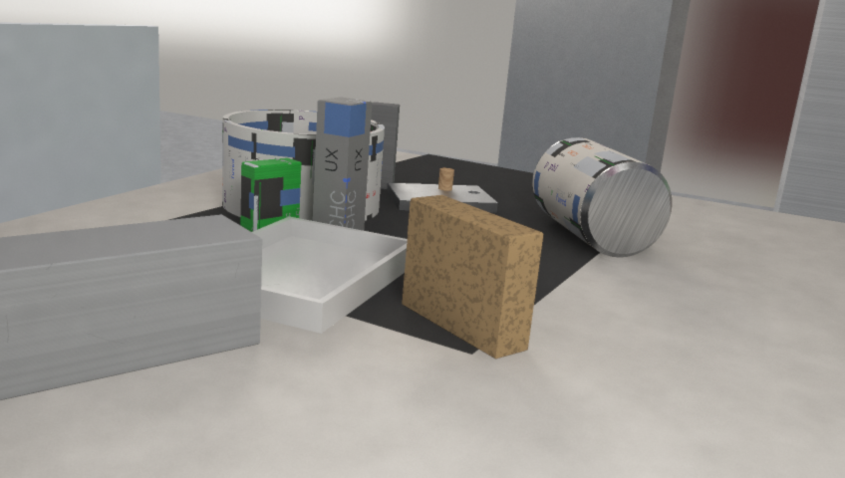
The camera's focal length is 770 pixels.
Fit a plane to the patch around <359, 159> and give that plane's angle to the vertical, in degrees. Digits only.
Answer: 0
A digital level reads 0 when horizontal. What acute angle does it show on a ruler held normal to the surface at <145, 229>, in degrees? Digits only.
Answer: 90
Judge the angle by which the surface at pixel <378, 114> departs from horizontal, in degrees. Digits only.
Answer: 90
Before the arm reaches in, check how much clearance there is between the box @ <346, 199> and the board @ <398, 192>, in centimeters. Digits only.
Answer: 8.8
